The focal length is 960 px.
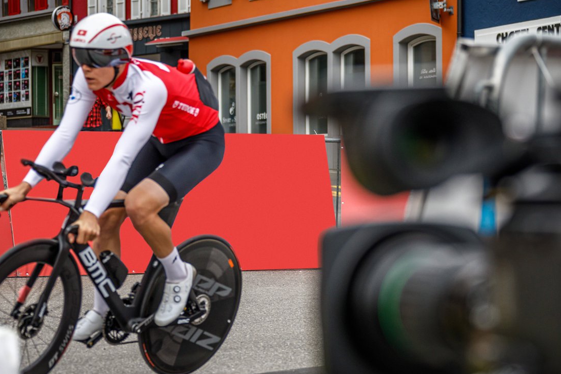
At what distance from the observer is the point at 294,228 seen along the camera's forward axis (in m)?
9.91

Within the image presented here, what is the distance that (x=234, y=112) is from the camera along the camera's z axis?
95.2 ft

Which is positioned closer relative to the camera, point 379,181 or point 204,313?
point 379,181

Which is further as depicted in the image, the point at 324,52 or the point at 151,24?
the point at 151,24

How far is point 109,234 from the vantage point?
4.64 m

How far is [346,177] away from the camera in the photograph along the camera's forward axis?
174cm

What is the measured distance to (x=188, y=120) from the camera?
489 cm

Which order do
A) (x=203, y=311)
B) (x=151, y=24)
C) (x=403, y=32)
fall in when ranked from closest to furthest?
(x=203, y=311) → (x=403, y=32) → (x=151, y=24)

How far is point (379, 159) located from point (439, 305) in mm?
258

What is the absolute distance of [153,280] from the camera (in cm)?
473

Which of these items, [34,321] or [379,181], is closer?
[379,181]

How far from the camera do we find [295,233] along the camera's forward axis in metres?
9.90

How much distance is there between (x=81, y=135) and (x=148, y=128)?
4954 millimetres

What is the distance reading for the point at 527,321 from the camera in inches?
59.0

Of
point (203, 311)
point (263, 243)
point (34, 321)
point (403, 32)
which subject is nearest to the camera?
point (34, 321)

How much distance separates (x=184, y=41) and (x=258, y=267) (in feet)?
80.9

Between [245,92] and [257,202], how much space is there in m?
18.6

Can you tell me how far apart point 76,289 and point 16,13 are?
4676 cm

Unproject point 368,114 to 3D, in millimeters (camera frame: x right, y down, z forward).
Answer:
(148, -121, 1606)

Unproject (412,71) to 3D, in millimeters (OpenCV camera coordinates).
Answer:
(3128, -2745, 22805)

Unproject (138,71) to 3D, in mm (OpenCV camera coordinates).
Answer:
(-670, -543, 4541)

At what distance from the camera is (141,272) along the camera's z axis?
9.26 m

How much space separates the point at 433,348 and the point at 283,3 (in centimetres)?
2544
